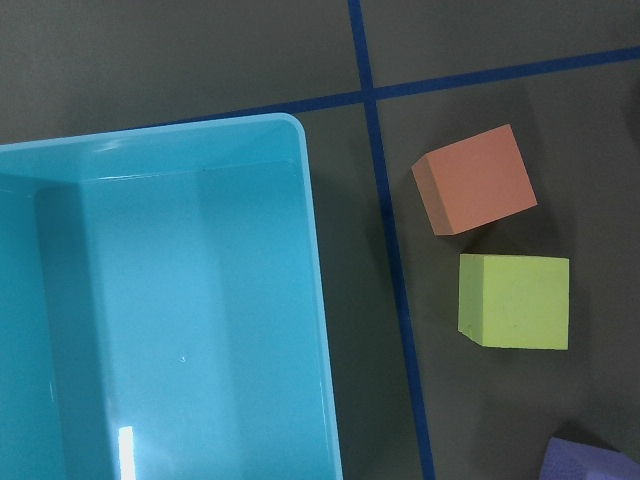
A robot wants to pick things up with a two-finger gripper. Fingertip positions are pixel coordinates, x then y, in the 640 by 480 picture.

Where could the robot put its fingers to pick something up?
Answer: [[511, 244], [512, 349]]

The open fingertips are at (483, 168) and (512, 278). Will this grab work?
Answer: No

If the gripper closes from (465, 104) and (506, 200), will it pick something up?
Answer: No

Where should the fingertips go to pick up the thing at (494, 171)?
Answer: [[425, 145], [512, 222]]

